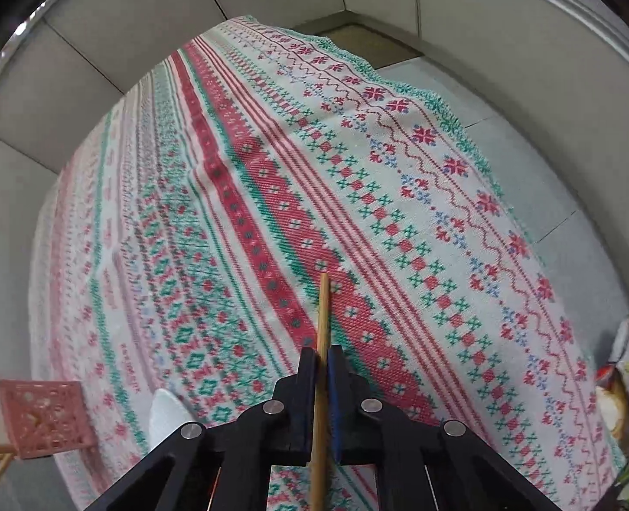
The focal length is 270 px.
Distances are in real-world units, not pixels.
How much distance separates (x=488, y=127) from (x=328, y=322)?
2.003 ft

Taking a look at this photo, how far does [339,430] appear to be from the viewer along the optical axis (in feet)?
0.224

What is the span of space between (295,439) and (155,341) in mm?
149

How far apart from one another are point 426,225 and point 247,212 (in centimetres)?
10.7

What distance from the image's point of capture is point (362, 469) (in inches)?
4.20

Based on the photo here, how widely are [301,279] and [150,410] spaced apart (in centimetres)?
16.0

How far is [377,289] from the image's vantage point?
0.427ft

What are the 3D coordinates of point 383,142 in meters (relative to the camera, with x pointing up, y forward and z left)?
(0.069, 0.148, -0.041)

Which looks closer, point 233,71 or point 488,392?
point 488,392

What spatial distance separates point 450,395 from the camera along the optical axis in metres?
0.106

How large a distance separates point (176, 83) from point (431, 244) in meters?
0.370

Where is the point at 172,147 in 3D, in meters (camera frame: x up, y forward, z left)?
(0.111, 0.222, 0.139)

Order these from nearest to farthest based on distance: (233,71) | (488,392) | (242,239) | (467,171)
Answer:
1. (488,392)
2. (467,171)
3. (242,239)
4. (233,71)

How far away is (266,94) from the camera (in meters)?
0.198

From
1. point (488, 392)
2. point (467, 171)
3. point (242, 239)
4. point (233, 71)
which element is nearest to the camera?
point (488, 392)

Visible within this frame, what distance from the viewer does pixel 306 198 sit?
15.5 centimetres

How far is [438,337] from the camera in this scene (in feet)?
0.379

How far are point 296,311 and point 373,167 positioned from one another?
0.306 ft

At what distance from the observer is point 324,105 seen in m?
0.169

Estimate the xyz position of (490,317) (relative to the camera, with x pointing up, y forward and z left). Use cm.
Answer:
(-2.9, 11.0, -8.8)

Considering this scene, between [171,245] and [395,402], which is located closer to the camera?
[395,402]

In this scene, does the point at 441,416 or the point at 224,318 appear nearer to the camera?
the point at 441,416

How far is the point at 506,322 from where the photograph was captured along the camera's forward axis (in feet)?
0.348
